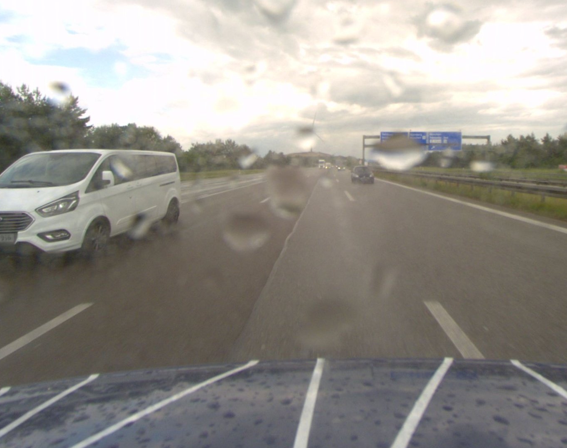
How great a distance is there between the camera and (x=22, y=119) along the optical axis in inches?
1318

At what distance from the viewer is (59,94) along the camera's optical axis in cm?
4113

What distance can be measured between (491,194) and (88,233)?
14.5 m

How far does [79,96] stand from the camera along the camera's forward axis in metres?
41.5

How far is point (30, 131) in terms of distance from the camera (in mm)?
34819

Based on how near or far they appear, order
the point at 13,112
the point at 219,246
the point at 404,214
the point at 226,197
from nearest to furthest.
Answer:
the point at 219,246, the point at 404,214, the point at 226,197, the point at 13,112

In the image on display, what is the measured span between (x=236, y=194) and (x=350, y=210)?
10368 millimetres

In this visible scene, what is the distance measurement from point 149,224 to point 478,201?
11.7m

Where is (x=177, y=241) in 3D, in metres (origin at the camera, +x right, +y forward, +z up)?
(-2.39, 9.18, -0.33)

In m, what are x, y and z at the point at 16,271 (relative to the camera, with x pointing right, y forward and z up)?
(-4.43, 7.03, -0.73)

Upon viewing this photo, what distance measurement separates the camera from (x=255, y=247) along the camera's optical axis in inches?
314

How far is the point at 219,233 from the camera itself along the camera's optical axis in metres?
9.89

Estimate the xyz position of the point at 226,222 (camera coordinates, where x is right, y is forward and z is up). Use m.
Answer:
(-1.66, 11.76, 0.10)

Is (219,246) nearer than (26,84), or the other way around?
(219,246)

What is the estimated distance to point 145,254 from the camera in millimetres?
7917

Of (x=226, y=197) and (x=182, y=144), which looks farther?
(x=182, y=144)

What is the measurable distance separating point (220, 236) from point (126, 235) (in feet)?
6.66

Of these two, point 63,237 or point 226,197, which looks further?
point 226,197

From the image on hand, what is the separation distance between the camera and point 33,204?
6663mm

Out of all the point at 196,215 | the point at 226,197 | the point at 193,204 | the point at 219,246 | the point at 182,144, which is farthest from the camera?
the point at 182,144

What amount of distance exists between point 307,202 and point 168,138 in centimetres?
5651

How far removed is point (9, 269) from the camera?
23.3ft

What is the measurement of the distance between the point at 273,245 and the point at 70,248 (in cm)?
352
